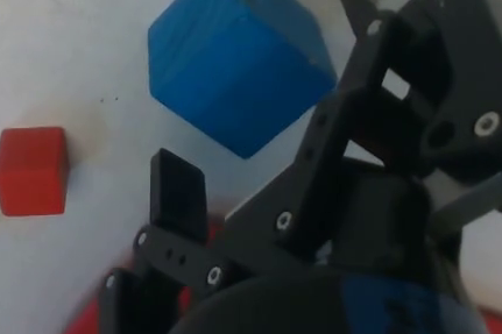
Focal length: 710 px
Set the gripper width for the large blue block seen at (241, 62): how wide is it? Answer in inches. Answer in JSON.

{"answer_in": 2.6}

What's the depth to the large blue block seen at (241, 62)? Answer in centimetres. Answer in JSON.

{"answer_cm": 24.7}

